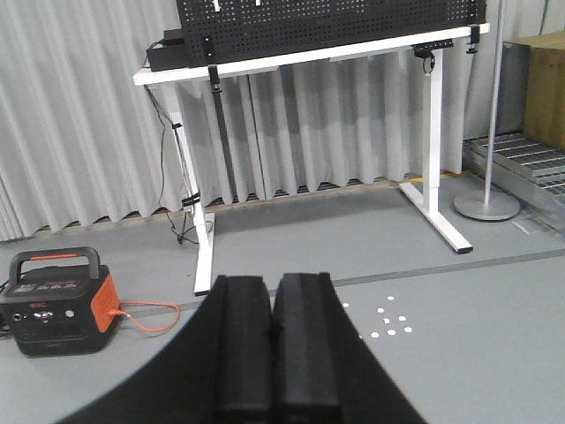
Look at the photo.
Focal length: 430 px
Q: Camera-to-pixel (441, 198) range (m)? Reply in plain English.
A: Looks like 2.16 metres.
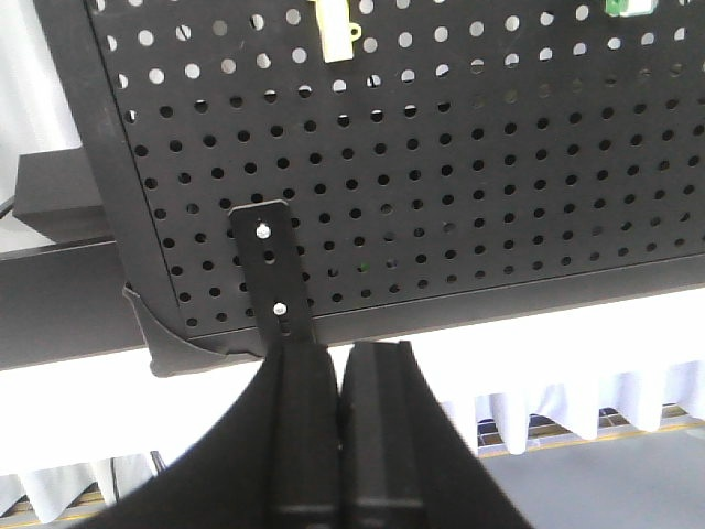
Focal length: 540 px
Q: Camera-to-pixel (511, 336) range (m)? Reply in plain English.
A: Looks like 0.31 metres.
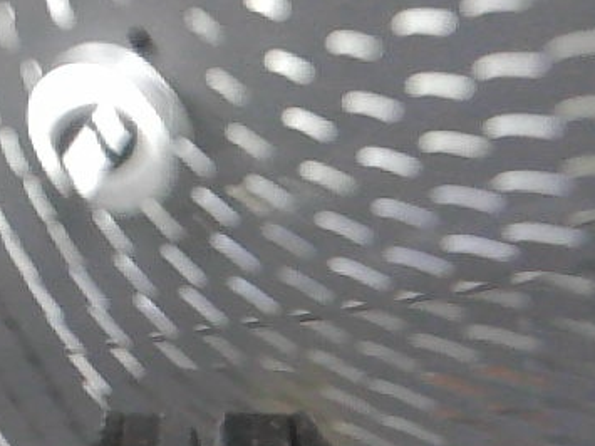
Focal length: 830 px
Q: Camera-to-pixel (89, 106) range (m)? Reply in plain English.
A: Looks like 0.21 metres.
